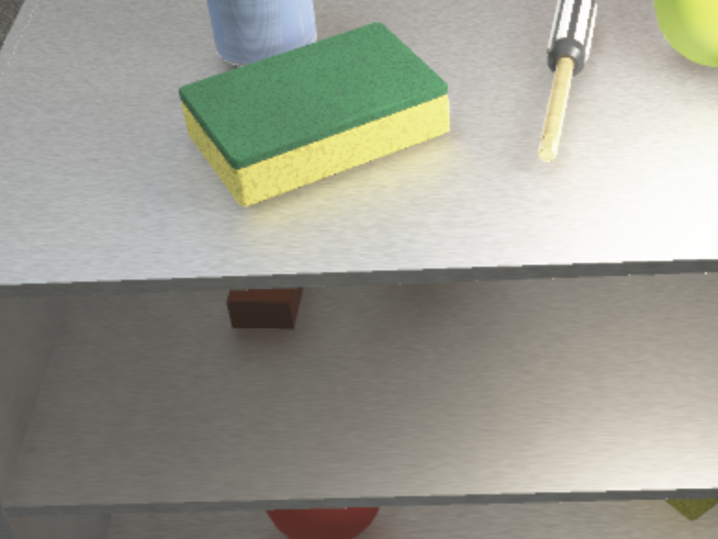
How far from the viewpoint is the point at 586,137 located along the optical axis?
579mm

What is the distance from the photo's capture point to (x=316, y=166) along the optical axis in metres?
0.565

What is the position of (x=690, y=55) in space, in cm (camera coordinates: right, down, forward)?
(15.9, -10.3, 59.7)

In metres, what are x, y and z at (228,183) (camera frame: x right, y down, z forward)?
(-0.058, -0.038, 0.566)

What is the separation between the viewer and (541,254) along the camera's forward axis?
1.707 feet

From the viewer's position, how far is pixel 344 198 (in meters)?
0.561

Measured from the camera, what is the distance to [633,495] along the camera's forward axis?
24.05 inches

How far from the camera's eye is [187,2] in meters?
0.709

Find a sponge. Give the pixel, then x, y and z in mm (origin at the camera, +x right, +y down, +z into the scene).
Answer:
[314,112], at (-20, -70, 566)

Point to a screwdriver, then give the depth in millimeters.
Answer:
(566, 58), 605 millimeters

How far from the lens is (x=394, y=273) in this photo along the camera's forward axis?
0.523 metres

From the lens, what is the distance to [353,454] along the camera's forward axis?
25.33 inches
